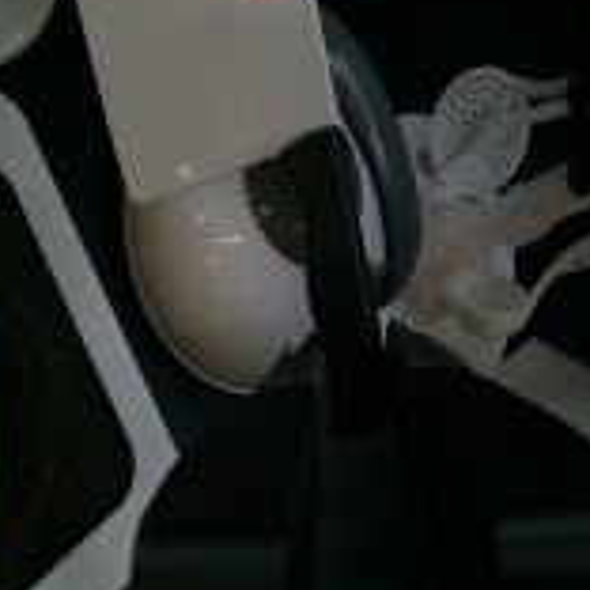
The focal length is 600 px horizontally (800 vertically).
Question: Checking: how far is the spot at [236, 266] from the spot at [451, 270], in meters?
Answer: My estimate is 0.137 meters.

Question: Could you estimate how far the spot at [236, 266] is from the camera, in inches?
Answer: Around 9.8 inches.

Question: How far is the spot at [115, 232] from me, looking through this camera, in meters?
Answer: Looks like 0.282 meters.

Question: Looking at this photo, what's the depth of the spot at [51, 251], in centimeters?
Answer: That's 24.3 centimeters.

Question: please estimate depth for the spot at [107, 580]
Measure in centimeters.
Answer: Maybe 23.1 centimeters.

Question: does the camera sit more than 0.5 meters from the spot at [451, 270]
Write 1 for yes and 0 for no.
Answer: 0

